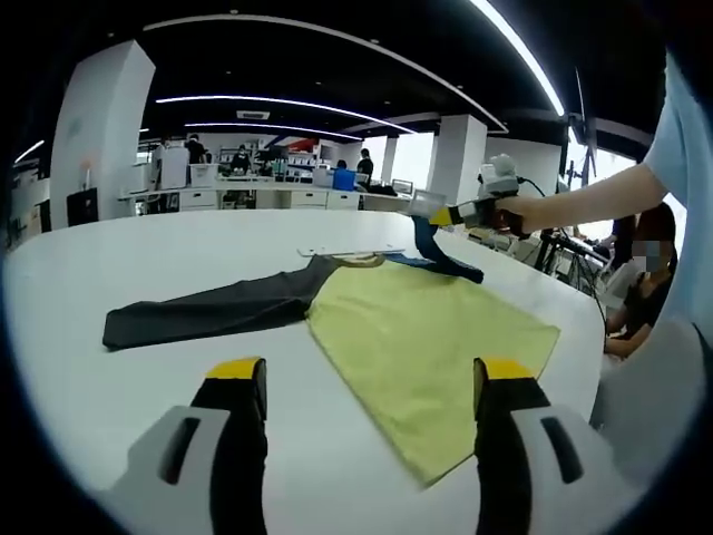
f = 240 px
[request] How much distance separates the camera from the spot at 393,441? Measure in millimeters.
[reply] 147
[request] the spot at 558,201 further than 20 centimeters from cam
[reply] yes
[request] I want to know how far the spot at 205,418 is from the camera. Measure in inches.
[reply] 2.1
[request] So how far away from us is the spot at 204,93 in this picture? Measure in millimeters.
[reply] 2725
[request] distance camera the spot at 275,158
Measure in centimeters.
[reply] 479.5
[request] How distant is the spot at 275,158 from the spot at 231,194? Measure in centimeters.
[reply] 155.4
